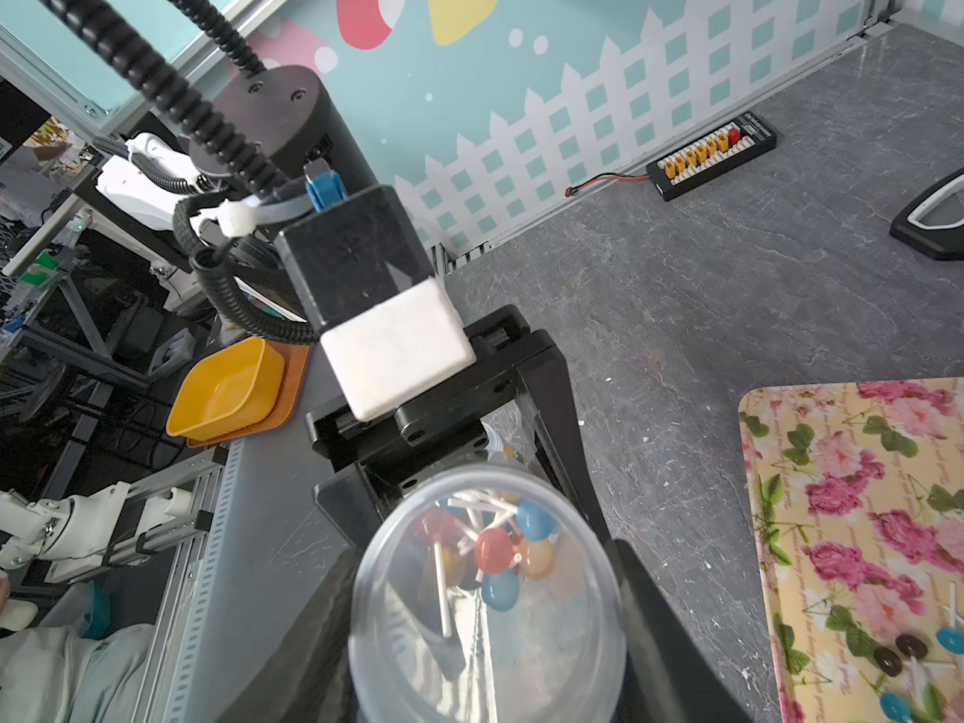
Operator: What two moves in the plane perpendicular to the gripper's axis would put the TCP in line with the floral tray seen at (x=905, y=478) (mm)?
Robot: Right: 321 millimeters and down: 126 millimeters
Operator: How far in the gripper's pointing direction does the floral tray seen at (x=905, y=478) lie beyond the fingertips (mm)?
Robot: 170 millimeters
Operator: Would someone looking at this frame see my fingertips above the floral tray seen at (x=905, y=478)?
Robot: No
